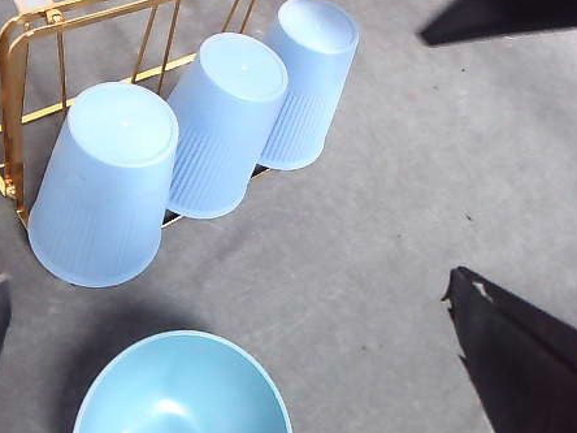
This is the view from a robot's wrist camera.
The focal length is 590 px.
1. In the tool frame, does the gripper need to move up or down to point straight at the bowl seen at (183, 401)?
down
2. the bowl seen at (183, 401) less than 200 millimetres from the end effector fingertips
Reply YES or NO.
NO
